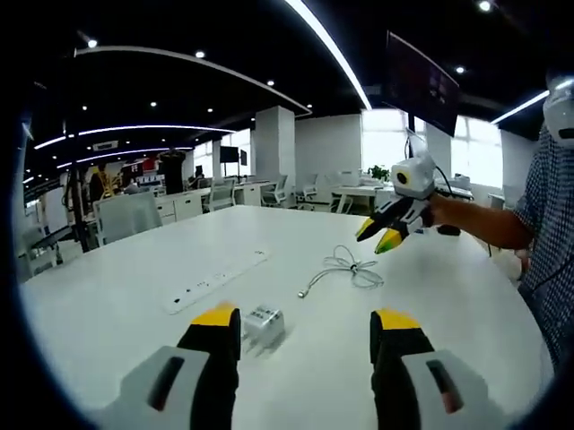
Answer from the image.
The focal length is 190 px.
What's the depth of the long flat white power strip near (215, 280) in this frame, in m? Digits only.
0.322

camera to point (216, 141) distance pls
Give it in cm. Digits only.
520.8

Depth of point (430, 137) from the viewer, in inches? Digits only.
133.4

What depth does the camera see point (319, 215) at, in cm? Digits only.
79.8

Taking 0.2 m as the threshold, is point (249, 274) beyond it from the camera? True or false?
true

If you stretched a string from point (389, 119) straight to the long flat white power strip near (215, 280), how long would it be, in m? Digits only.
4.924

